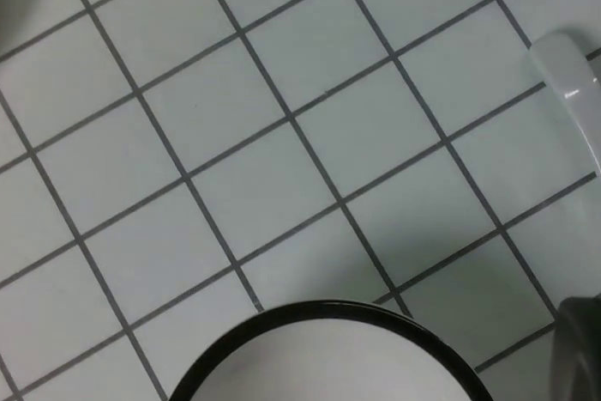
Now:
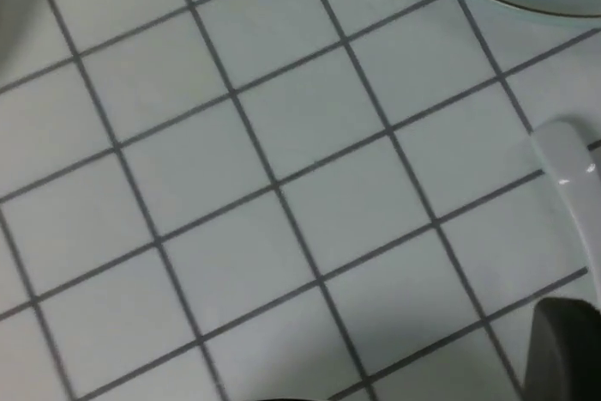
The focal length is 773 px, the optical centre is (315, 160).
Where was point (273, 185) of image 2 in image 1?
[288, 116]
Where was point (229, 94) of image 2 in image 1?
[237, 33]
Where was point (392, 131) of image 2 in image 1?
[396, 57]
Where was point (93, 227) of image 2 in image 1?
[123, 169]
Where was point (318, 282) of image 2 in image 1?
[340, 205]
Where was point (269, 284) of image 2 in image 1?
[292, 209]
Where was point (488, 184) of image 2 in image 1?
[492, 99]
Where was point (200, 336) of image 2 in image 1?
[235, 261]
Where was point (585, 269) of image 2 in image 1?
[594, 174]
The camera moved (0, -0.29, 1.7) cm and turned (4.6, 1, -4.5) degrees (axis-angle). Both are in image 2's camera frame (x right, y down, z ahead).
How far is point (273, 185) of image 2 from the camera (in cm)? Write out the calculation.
Same point in image 1: (288, 116)
Lens distortion: small
Corrected for the turn = (288, 116) rotated by (-4.6, -1, 4.5) degrees = (276, 176)
Parallax in y = 176 - 185 = -9 px, too small to triangulate
Estimated depth ≈ 29.0 cm
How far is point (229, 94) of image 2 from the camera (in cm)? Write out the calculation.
Same point in image 1: (237, 33)
Lens distortion: small
Corrected for the turn = (237, 33) rotated by (-4.6, -1, 4.5) degrees = (232, 90)
Parallax in y = 90 - 94 = -4 px, too small to triangulate
Estimated depth ≈ 29.5 cm
